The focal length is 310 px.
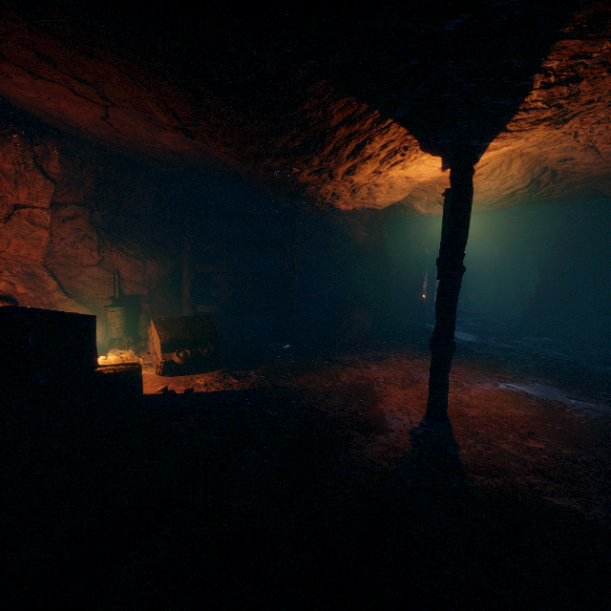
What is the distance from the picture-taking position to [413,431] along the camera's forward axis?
205 inches

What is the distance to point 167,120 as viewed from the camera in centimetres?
424

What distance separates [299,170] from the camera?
554 centimetres

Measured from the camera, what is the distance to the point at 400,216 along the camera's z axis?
11.7 m

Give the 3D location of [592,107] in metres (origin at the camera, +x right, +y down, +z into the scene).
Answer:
(3.88, -2.68, 4.14)

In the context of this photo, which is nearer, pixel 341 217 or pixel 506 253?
pixel 341 217

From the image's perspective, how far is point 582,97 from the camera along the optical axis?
3.76m

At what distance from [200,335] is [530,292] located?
52.8 feet

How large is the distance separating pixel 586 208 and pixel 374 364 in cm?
1009

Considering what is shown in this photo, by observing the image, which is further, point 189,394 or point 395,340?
point 395,340

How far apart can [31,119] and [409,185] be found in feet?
26.9

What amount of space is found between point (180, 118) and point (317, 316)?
316 inches

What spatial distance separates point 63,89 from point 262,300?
26.3 feet

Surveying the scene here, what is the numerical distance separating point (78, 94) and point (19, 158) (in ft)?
9.07

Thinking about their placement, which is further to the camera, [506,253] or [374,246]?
[506,253]

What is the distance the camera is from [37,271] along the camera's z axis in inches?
310

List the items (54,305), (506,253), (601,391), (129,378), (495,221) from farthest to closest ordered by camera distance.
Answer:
(506,253)
(495,221)
(54,305)
(601,391)
(129,378)

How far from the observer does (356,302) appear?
37.8ft

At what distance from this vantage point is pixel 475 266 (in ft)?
75.2

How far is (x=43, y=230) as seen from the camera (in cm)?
717

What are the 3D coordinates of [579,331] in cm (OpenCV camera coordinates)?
(1153, 110, 1284)

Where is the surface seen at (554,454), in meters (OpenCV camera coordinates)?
(3.81, 2.29, 4.68)

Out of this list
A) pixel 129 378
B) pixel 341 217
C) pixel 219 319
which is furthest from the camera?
pixel 219 319
